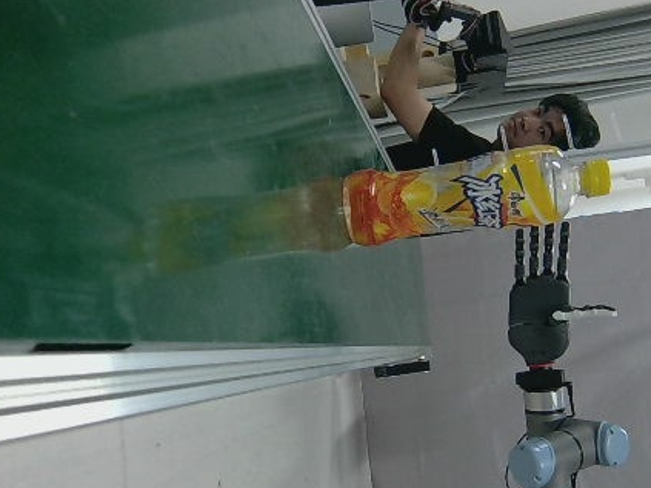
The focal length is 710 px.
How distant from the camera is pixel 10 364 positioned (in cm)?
15.2

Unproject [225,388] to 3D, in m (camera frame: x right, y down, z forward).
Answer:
(-0.038, 0.055, 0.270)

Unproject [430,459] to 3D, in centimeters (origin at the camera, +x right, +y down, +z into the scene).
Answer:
(24.8, 51.1, 164.9)

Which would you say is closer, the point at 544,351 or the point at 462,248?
the point at 544,351

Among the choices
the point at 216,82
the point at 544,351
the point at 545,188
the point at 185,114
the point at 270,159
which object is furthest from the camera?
the point at 544,351

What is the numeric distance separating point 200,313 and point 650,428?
156.4cm

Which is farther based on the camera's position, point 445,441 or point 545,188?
point 445,441

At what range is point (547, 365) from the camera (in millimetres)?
1297

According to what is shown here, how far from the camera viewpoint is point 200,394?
0.807ft

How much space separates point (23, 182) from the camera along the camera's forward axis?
0.16 meters

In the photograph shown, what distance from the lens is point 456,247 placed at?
1.71m

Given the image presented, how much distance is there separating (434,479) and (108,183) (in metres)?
1.58

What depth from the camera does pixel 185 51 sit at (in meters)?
0.27

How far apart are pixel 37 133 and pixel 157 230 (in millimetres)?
63

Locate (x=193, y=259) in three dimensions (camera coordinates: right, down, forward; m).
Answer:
(-0.047, 0.006, 0.254)

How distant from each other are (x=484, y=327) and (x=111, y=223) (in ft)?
5.06

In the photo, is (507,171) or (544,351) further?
(544,351)

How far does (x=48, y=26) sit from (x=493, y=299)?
157.2 centimetres

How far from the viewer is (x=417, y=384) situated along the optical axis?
1679 millimetres

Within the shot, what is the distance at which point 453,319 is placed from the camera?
1.68 meters

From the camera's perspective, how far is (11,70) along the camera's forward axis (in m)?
0.16

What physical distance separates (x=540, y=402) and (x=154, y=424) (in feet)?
2.72

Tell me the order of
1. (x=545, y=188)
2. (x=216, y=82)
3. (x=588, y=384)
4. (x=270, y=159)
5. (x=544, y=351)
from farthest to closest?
(x=588, y=384) → (x=544, y=351) → (x=545, y=188) → (x=270, y=159) → (x=216, y=82)
